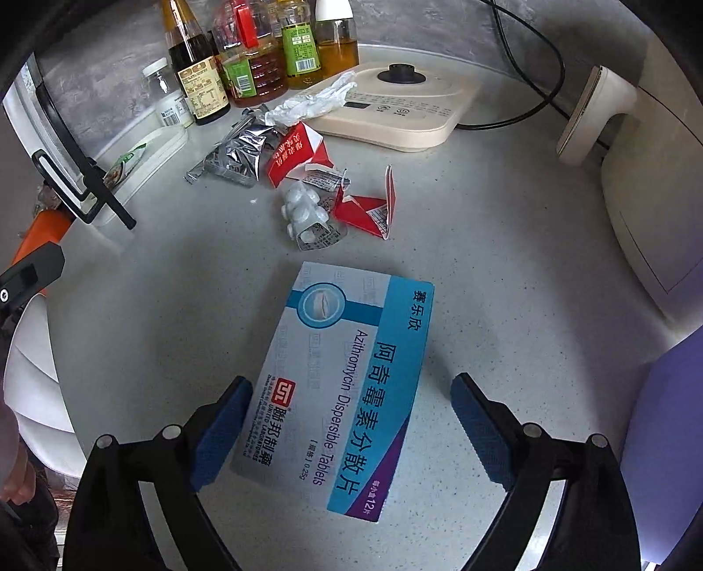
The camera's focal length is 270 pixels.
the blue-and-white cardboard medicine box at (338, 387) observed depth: 10.1 centimetres
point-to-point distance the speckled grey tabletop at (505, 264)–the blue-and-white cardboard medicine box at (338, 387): 11.9 centimetres
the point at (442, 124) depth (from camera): 16.8 centimetres
